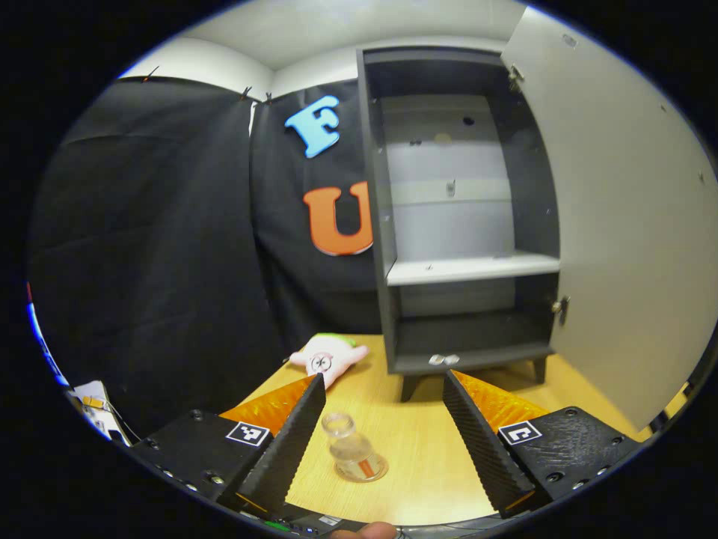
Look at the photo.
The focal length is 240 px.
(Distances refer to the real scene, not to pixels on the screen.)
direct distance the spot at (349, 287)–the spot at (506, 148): 73.1 centimetres
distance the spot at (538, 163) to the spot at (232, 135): 100.0 centimetres
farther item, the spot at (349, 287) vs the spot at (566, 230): the spot at (349, 287)
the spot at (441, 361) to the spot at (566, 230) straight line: 35.6 centimetres
